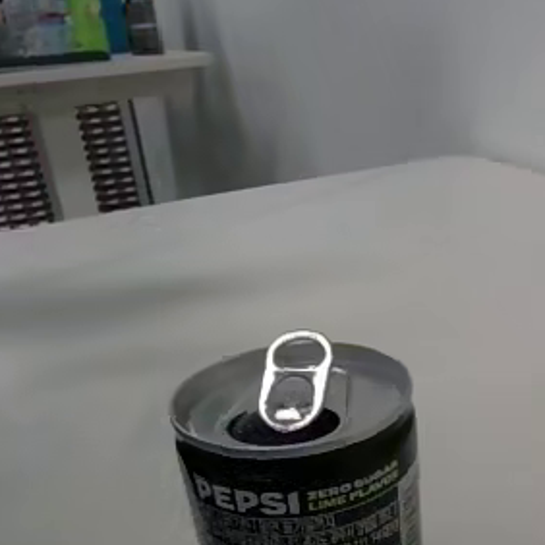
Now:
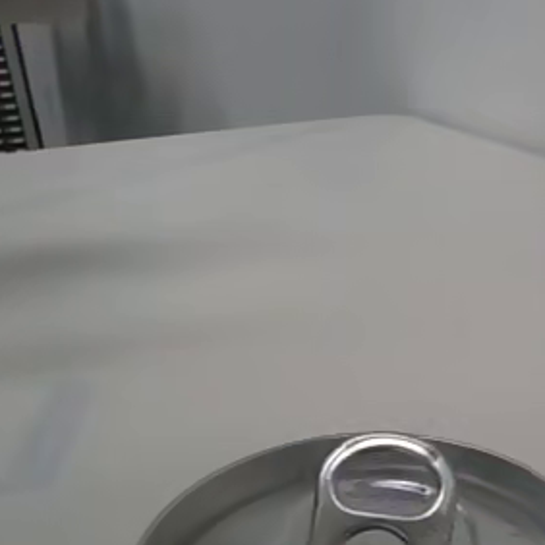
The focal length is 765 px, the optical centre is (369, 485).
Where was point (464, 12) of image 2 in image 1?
[521, 62]
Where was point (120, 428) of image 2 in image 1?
hidden
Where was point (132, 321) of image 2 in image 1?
[226, 335]
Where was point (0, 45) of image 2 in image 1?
[118, 117]
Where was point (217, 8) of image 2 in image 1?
[306, 72]
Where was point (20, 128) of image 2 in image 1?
[133, 188]
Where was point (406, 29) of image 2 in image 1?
[471, 80]
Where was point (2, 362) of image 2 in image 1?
[126, 367]
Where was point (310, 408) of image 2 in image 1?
hidden
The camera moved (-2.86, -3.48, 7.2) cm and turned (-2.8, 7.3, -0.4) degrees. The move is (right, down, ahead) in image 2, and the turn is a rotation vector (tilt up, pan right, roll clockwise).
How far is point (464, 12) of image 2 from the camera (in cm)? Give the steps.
In image 1: (521, 62)
Lens distortion: too large to triangulate
Depth ≈ 73.0 cm
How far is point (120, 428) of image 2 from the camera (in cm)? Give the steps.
In image 1: hidden, so can't triangulate
Depth ≈ 30.0 cm
